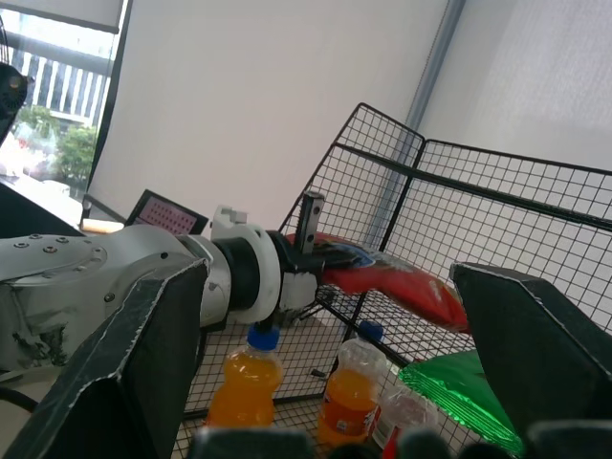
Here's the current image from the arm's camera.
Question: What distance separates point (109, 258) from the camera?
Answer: The depth is 19 centimetres.

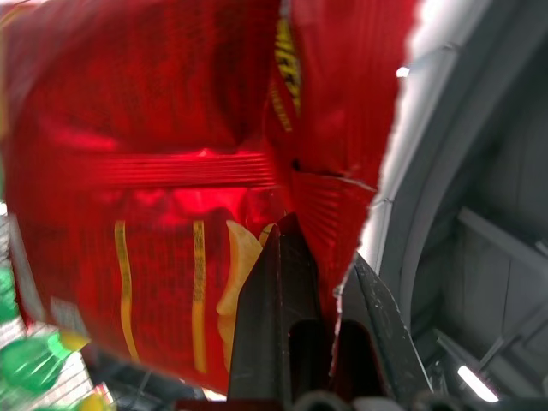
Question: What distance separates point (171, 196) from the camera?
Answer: The depth is 11 centimetres.

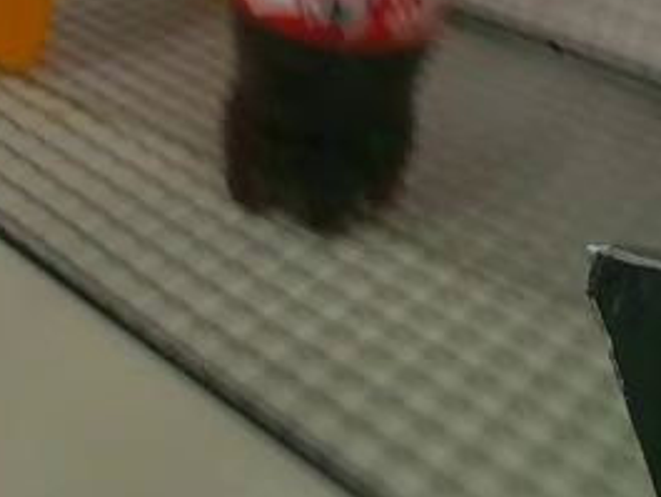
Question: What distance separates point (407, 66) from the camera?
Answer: The depth is 29 centimetres.

